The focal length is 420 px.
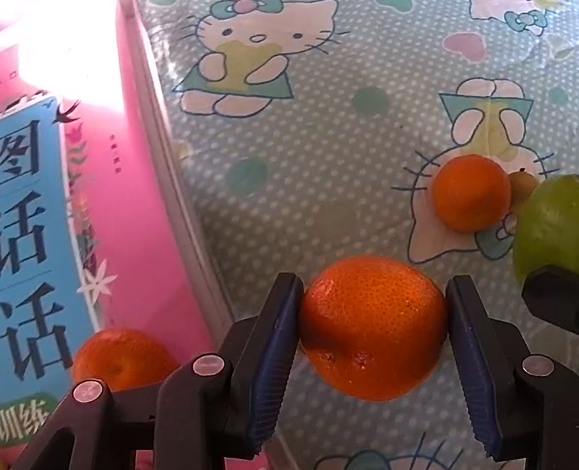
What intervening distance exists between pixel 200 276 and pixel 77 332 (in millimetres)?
63

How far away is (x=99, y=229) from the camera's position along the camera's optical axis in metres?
0.180

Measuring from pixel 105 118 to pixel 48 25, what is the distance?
0.331 ft

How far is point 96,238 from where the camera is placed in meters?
0.179

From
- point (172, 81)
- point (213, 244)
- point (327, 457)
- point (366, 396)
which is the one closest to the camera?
point (366, 396)

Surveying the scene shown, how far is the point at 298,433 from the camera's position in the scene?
0.523 feet

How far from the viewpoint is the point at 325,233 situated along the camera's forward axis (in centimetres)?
19.0

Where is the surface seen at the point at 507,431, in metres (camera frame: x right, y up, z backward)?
(0.037, -0.037, -0.063)

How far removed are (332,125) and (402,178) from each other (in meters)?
0.046

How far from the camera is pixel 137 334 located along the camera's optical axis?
142 millimetres

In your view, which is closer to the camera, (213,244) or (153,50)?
(213,244)

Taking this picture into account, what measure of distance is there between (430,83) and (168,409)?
0.736 ft

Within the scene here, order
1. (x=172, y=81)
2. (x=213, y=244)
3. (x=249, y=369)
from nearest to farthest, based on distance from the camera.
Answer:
(x=249, y=369) < (x=213, y=244) < (x=172, y=81)

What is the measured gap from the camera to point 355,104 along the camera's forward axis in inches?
8.59

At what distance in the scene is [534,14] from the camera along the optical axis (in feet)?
0.840

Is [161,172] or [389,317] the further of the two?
[161,172]

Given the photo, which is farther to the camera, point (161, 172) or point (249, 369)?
point (161, 172)

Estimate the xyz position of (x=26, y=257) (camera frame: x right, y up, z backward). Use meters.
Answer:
(-0.127, -0.015, -0.174)

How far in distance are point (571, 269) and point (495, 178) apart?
7.4cm

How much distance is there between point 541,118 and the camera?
21.7cm

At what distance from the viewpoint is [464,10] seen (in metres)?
0.257

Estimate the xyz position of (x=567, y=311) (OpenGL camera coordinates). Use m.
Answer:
(0.082, -0.026, -0.106)

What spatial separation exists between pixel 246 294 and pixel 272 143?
0.250 feet
